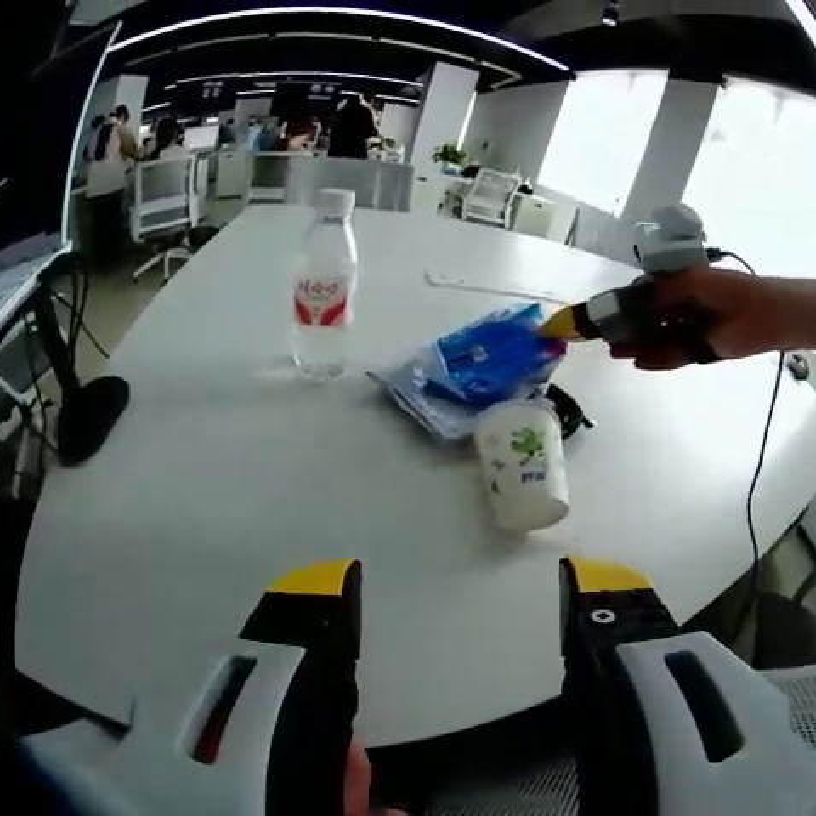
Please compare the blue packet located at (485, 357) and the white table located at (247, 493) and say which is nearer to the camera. white table
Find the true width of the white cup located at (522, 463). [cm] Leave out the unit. 5.7
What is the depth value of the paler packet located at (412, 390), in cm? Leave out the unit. 30.9
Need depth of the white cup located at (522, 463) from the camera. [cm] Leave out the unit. 23.3
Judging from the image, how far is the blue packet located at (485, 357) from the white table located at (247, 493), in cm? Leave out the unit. 24.2
